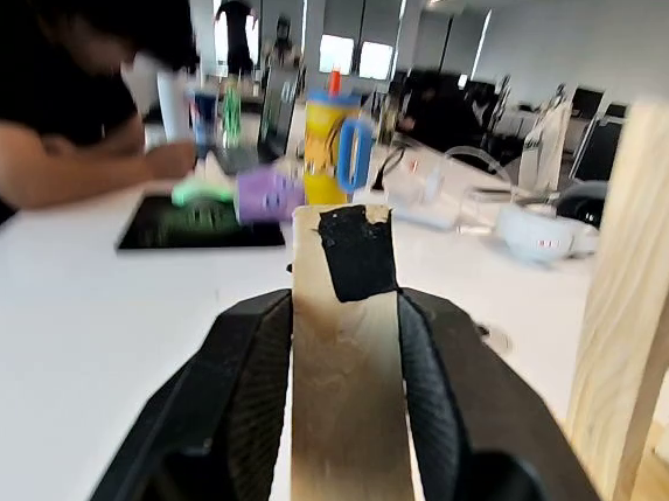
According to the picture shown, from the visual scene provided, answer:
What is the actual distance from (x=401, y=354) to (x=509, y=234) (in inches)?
23.73

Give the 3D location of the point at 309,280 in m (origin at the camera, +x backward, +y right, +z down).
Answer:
(-0.097, -0.007, 0.008)

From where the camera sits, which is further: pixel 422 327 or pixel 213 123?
pixel 213 123

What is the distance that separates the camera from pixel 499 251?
61.9 cm

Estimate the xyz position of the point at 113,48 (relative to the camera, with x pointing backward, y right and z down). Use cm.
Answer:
(-70.9, -41.9, -38.2)

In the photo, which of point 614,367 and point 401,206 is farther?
point 401,206

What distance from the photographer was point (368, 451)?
85 millimetres

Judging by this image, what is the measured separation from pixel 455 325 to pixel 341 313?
3.2cm

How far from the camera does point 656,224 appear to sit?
0.468 ft

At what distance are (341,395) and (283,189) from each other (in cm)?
57.4

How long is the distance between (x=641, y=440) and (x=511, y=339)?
224mm

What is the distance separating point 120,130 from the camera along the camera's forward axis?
2.818ft

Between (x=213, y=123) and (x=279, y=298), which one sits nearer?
(x=279, y=298)

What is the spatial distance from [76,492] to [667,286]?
331 mm

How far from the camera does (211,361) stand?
0.06 meters

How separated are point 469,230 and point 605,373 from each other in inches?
21.71

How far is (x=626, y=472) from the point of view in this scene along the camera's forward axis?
0.18 meters

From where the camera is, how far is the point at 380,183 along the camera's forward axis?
0.80 meters

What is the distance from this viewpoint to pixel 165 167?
2.527ft

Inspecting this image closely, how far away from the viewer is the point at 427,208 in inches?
28.69

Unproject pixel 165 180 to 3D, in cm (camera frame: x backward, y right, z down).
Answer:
(-77.3, -36.0, -14.7)

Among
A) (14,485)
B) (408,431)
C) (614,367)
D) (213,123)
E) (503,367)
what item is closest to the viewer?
(503,367)

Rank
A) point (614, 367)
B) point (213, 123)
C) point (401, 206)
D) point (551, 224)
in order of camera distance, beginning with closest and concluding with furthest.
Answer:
point (614, 367), point (551, 224), point (401, 206), point (213, 123)
